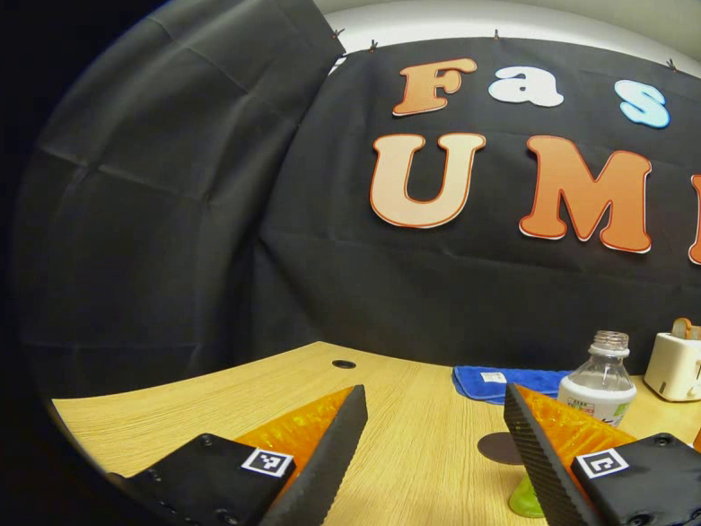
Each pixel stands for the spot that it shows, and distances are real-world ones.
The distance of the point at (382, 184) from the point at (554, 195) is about 455 millimeters.
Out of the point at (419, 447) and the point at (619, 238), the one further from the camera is the point at (619, 238).
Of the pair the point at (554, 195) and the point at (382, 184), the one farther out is the point at (382, 184).
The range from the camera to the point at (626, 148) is 447 millimeters.
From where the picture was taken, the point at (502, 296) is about 601 millimeters away.
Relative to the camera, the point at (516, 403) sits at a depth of 103 millimeters.
